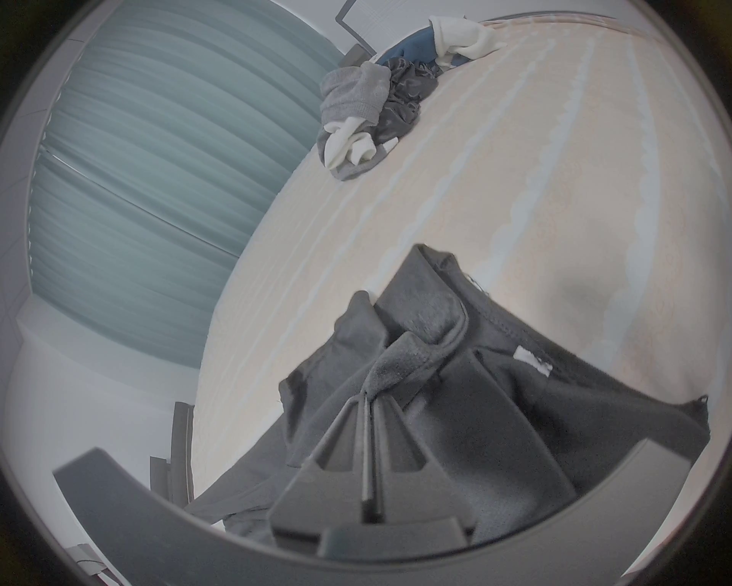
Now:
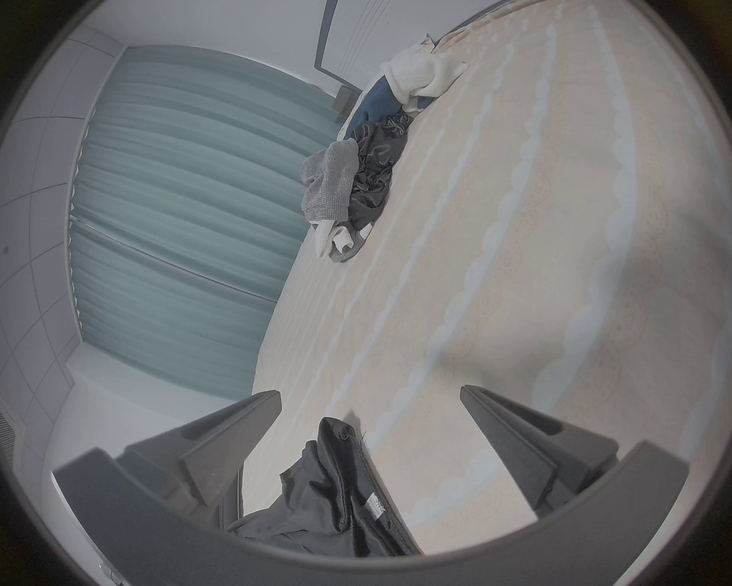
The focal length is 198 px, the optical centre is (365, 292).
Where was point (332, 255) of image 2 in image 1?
[341, 169]
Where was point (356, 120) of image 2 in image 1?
[389, 55]
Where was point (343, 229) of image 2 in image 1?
[366, 136]
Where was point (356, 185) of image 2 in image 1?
[391, 97]
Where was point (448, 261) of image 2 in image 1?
[515, 148]
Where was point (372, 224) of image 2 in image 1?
[398, 139]
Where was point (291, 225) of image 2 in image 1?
[268, 174]
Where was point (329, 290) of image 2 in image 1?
[330, 208]
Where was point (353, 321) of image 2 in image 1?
[378, 219]
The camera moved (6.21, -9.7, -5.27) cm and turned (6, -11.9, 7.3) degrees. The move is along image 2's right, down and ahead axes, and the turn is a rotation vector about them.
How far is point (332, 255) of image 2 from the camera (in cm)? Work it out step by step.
Match in image 1: (341, 169)
Lens distortion: too large to triangulate
Depth by eye ≈ 36.3 cm
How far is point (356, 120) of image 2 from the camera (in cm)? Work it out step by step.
Match in image 1: (389, 55)
Lens distortion: too large to triangulate
Depth by eye ≈ 33.8 cm
